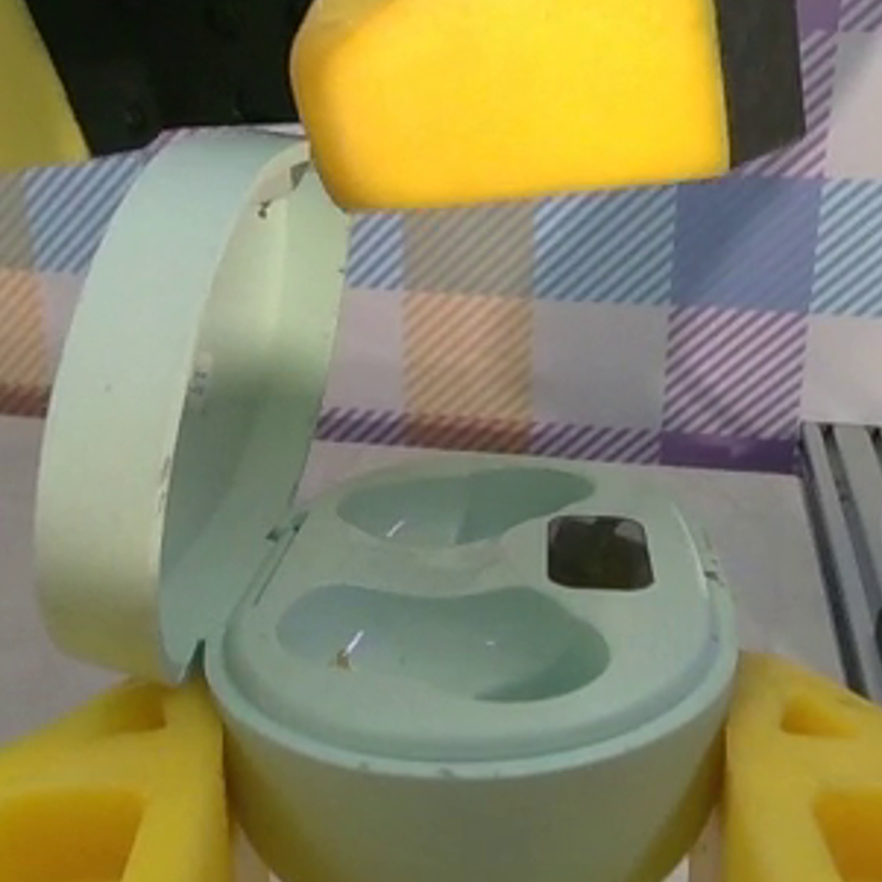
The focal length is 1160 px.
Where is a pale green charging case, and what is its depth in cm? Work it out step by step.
Position in the image: (464, 660)
Edges: (80, 307), (663, 871)
Size in the image = √((663 - 80)² + (871 - 307)²) = 811 px
Actual size ≈ 5.4 cm
Distance from the camera = focal length × actual size / size in the image = 1160 × 5.4 / 811 = 7.7 cm
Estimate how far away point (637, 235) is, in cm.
73.1
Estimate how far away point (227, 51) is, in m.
0.185
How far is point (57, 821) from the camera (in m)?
0.068
